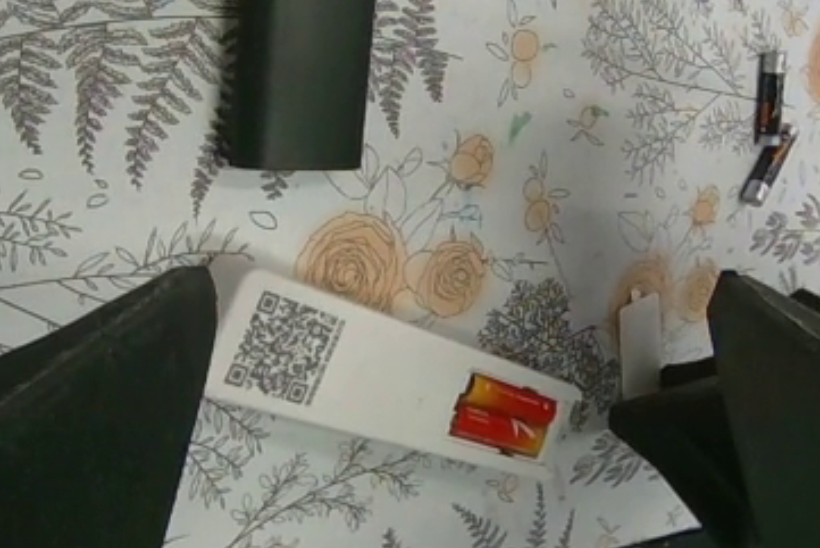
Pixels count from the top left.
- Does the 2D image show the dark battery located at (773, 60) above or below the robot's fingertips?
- In the 2D image, the dark battery located at (773, 60) is above the robot's fingertips.
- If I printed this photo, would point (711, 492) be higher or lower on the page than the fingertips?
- Point (711, 492) is lower in the photo.
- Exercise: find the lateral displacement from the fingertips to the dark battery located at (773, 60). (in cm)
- Close to 13.6 cm to the right.
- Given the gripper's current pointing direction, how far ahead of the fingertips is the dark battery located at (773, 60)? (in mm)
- 218 mm or so.
